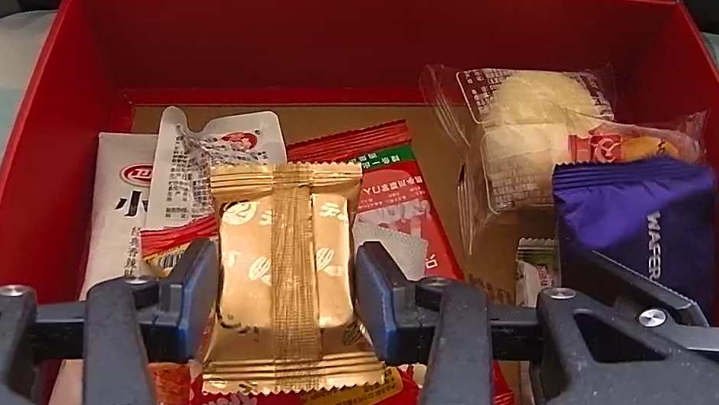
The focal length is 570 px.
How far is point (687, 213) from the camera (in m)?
0.162
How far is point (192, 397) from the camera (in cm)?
15.8
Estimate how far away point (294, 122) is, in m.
0.259
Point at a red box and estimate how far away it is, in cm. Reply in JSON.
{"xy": [249, 44], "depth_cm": 24.2}
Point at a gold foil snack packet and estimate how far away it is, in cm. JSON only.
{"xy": [287, 330], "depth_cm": 13.9}
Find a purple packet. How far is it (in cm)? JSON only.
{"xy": [643, 212], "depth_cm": 16.2}
